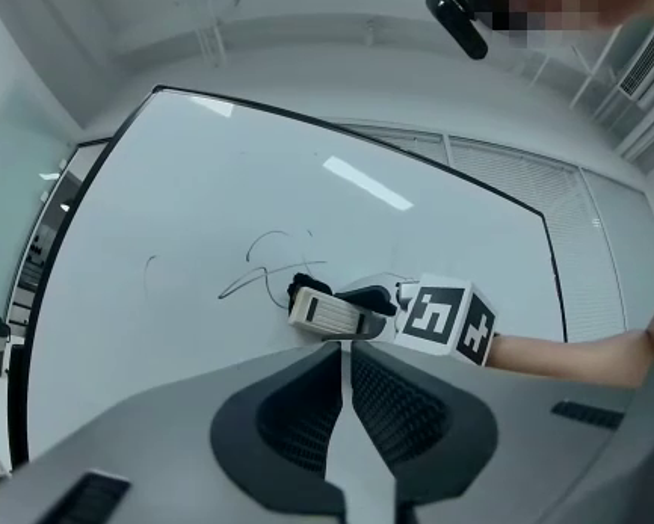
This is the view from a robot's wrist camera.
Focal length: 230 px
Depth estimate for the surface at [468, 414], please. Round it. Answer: 5 cm
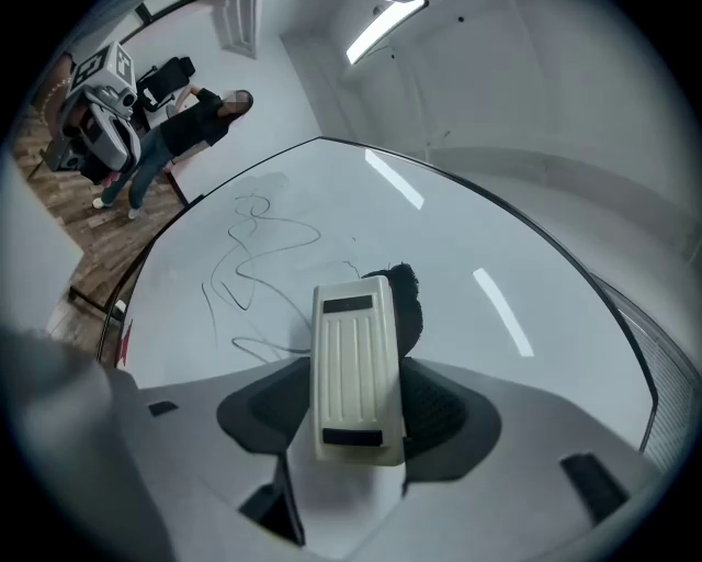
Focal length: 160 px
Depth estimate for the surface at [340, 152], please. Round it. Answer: 40 cm
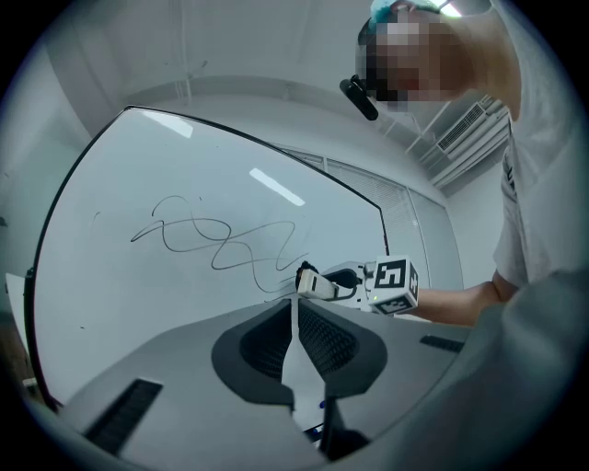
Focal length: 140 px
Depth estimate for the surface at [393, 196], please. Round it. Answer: 128 cm
